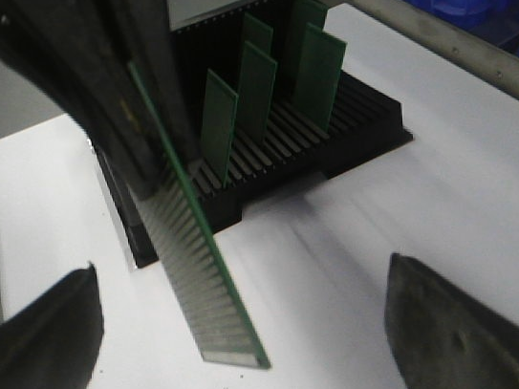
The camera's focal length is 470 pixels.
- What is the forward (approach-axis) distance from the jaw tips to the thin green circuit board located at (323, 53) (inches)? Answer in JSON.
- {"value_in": 12.1}
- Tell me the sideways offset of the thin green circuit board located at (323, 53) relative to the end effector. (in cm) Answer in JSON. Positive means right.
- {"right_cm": 7.0}
